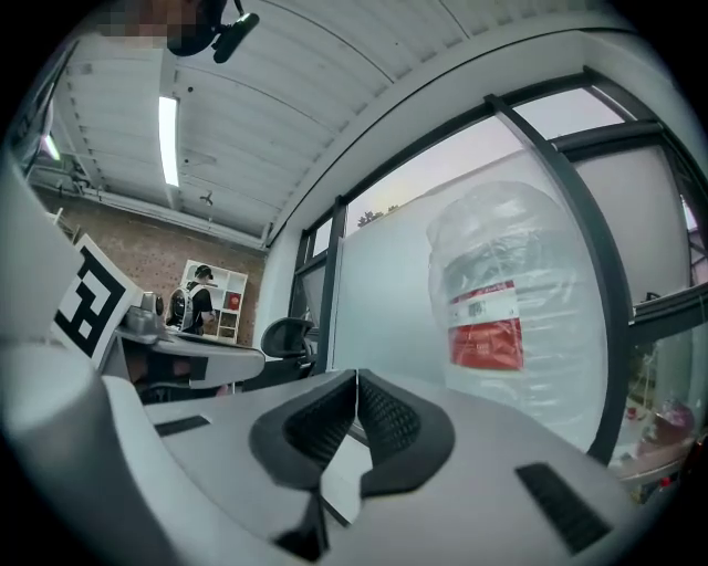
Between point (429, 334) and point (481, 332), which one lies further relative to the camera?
point (429, 334)

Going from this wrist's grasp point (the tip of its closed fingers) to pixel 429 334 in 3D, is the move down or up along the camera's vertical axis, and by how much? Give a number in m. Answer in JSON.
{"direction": "down", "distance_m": 0.192}

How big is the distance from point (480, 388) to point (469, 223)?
0.220 metres

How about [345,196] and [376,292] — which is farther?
[345,196]

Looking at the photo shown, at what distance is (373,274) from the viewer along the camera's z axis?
47.66 inches

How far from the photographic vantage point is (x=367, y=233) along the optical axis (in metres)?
1.364

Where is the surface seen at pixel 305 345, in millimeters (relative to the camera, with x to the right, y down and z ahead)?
(-232, 269, 725)

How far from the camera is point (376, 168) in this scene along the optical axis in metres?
1.424

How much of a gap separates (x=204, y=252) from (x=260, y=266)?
1.045 m

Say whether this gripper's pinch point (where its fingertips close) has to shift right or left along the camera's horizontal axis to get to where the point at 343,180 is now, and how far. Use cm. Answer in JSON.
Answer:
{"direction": "left", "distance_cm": 13.2}

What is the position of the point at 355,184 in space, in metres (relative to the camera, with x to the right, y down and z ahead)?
(-0.009, -1.107, 1.624)

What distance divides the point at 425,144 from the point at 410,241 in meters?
0.888

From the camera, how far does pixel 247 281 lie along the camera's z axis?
2656mm

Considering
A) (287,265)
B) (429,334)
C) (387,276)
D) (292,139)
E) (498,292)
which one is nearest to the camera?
(498,292)

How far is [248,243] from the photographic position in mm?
2659

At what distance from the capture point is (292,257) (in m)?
2.306

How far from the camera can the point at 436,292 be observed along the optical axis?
0.287 meters

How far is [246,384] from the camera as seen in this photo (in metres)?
0.459

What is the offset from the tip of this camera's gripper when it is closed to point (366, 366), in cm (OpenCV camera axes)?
(7.6, 48.9, 96.4)

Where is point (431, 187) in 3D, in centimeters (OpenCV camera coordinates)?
(50.6, -66.9, 96.6)

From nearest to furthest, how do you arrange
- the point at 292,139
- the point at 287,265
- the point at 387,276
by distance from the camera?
1. the point at 387,276
2. the point at 292,139
3. the point at 287,265

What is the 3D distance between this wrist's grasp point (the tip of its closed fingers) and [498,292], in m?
0.189

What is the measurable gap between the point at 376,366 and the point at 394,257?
728mm

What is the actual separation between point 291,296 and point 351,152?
1844mm

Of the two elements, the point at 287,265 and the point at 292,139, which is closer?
the point at 292,139

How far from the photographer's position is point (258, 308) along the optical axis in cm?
252.3

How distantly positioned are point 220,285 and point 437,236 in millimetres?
3101
